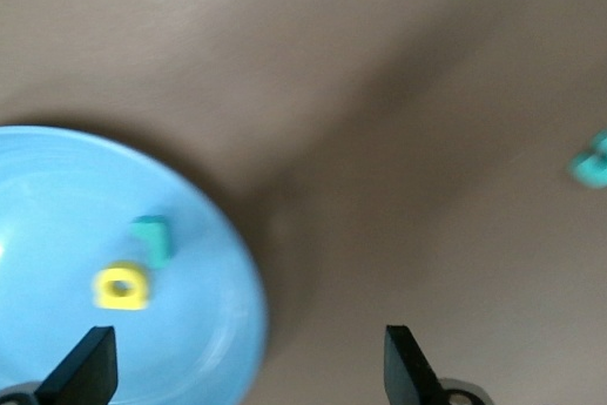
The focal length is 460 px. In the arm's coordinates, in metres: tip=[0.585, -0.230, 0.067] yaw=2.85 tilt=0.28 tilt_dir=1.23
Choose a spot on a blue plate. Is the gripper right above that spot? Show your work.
Blue plate: pixel (17, 214)
Going straight down, the gripper lands at: (261, 234)
Offset right in the picture ≈ -0.119 m
Offset up in the picture ≈ 0.018 m
Picture right, in the arm's axes = (cos(yaw), sin(yaw)) = (cos(2.85), sin(2.85)) = (-0.958, 0.287)
Picture up, in the arm's axes = (-sin(yaw), cos(yaw)) = (-0.287, -0.958)
Move = offset right · picture right + offset up · picture up = -0.119 · (-0.958, 0.287) + 0.018 · (-0.287, -0.958) = (0.109, -0.051) m
Target = tip + move = (0.585, -0.230) + (0.109, -0.051) = (0.694, -0.281) m
Length of the move = √(0.109² + (-0.051)²) = 0.120 m
Lined up (within 0.02 m)? 0.120 ≥ 0.02, so no
